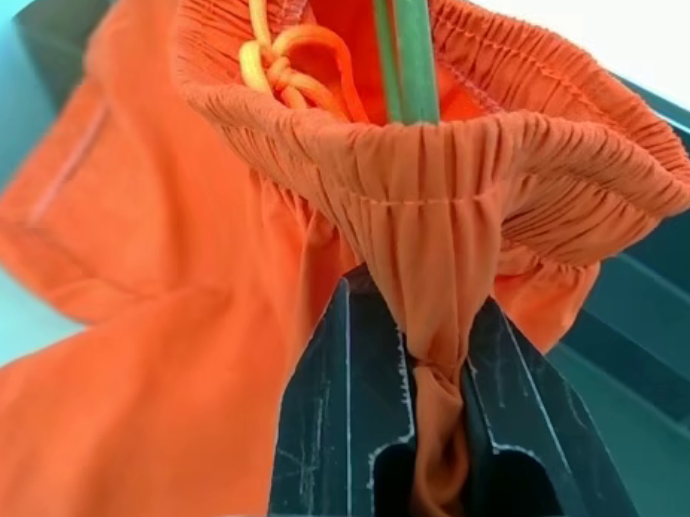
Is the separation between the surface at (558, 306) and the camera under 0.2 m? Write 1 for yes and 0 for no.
1

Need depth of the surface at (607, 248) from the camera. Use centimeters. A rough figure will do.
Somewhere near 10 cm.

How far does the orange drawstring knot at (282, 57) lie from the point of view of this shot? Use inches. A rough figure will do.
4 in.

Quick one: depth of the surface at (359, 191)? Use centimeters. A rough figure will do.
7 cm from the camera.

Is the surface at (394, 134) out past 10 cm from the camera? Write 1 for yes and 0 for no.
0

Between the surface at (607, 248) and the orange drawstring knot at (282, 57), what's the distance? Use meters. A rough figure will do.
Roughly 0.07 m.

